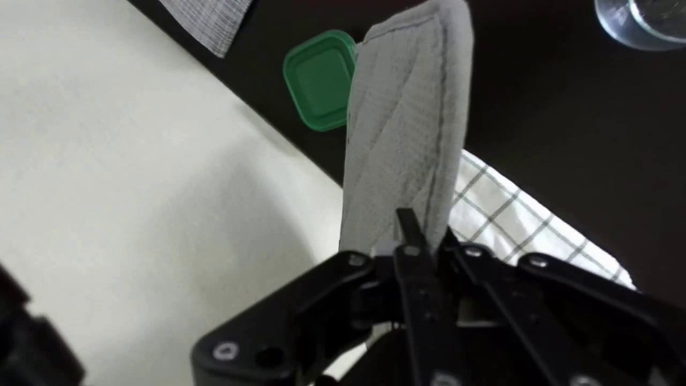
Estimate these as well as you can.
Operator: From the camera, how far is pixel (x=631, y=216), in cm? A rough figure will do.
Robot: 36
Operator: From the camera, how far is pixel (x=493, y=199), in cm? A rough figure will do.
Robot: 40
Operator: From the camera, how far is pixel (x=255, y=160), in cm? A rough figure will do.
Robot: 47
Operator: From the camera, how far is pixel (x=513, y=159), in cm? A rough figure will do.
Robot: 39
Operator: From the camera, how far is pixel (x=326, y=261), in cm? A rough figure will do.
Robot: 12
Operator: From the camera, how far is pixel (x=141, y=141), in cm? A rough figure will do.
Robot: 41
